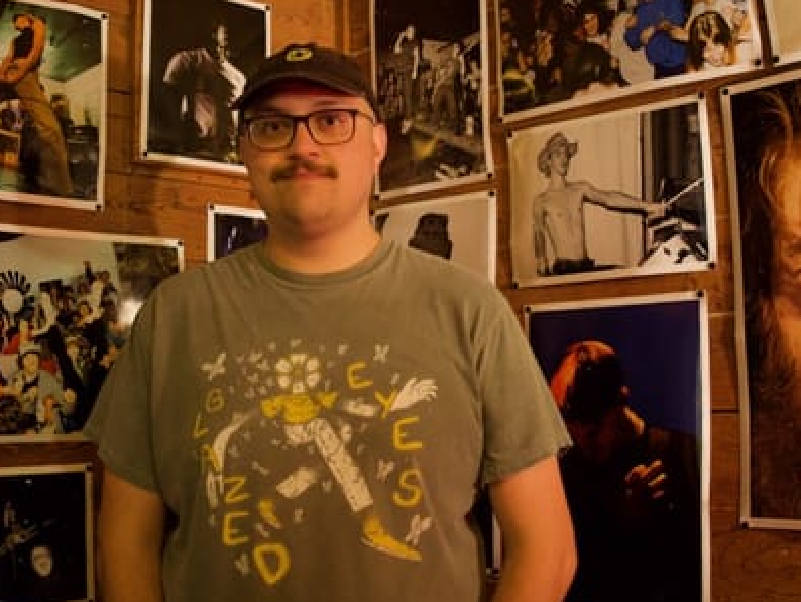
How much distance separates the camera from the eyeglasses? Use feet. A rough figure will do.
4 feet
How far from the camera would you say the black baseball cap is? Use feet. A rough figure will do.
4 feet
What distance is the spot at (666, 166) from the camera at? Use feet. A rough figure will do.
4 feet
Please determine whether the spot at (156, 221) is closer to the camera than the spot at (422, 304). (yes/no)
no
Estimate how far from the lens the spot at (707, 411) is. Use feet. A rough figure will do.
4 feet
The spot at (156, 221) from the spot at (666, 166), distance? Use feet. A rough figure will do.
2 feet
